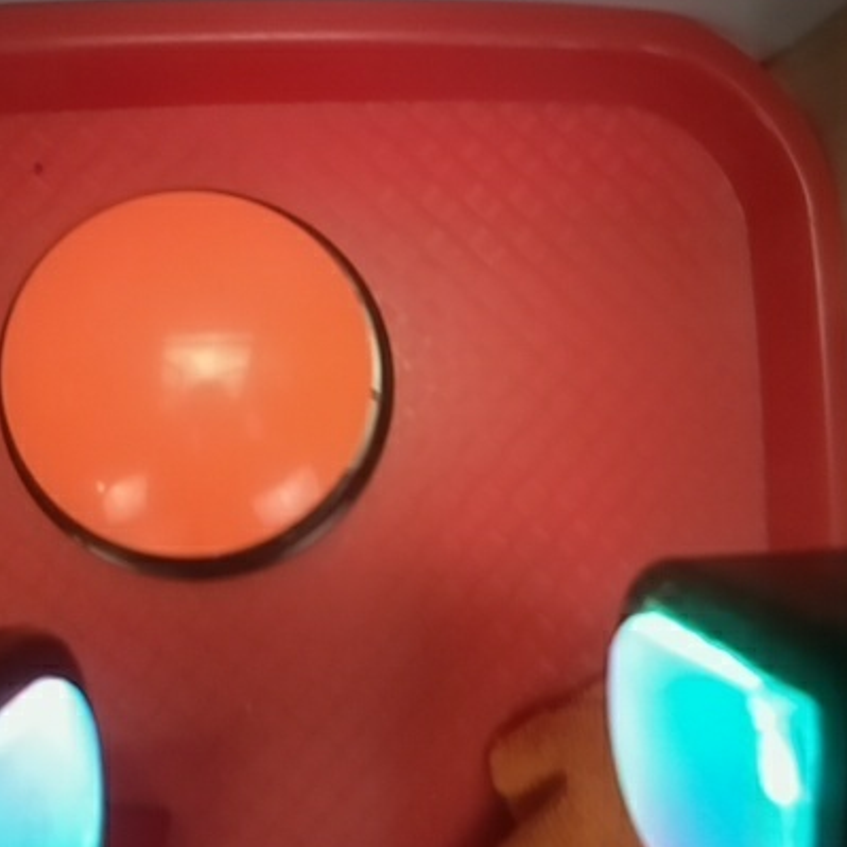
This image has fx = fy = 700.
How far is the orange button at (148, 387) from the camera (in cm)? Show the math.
Physical size ≈ 7.2 cm
Edge pixels: (4, 405), (387, 358)
Size in pixels = √((387 - 4)² + (405 - 358)²) = 386 px
Depth = focal length · physical size / size in pixels = 700 · 7.2 / 386 = 13.1 cm
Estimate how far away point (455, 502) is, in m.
0.169
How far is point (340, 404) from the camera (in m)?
0.135
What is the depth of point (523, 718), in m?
0.170
